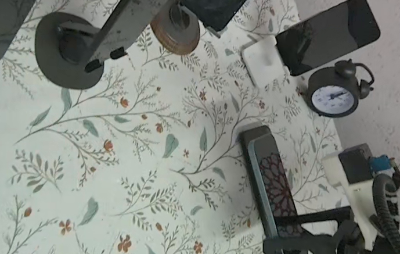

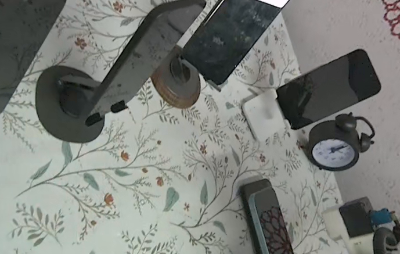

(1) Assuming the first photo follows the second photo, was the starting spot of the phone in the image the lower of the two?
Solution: yes
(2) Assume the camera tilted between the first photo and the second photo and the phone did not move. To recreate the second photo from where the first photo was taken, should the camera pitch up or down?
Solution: up
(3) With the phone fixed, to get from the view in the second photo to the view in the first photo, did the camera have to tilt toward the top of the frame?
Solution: no
